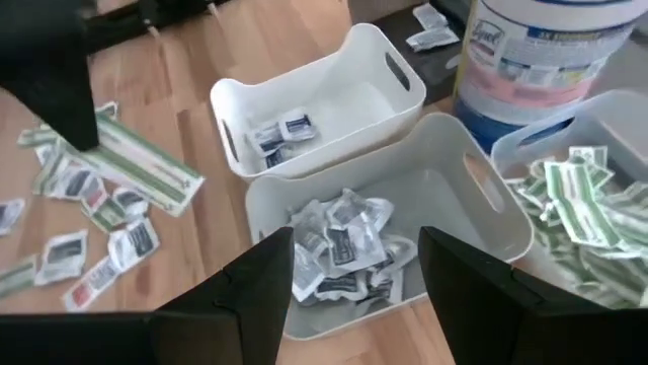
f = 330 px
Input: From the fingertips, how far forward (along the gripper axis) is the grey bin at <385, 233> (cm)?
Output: Looks like 17.5 cm.
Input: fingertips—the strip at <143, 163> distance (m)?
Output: 0.179 m in a straight line.
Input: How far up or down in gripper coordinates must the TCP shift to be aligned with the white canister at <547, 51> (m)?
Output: Go 0.061 m up.
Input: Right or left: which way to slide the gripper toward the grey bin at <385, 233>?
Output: The answer is right.
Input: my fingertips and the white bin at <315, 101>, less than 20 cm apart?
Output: no
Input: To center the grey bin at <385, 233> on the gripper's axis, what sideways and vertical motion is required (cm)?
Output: Move 4.0 cm to the right and 9.7 cm down.
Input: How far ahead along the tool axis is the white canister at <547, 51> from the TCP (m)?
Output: Close to 0.137 m.
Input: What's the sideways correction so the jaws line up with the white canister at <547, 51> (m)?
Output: Just about 0.133 m to the right.
